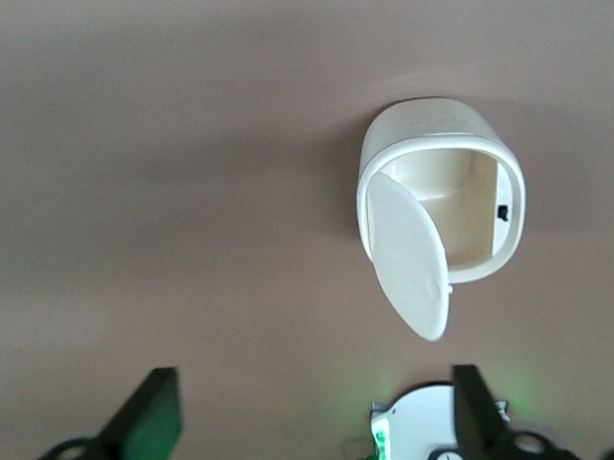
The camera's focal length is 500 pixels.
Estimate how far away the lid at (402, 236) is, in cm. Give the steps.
True size ≈ 12.5 cm
Endpoints: (383, 175), (434, 339)
Apparent size = √((434 − 383)² + (339 − 175)²) = 172 px
Depth = focal length × true size ÷ apparent size = 500 × 12.5 ÷ 172 = 36.3 cm
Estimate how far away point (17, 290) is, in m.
0.621
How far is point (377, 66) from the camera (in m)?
0.482
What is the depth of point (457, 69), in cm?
48.1
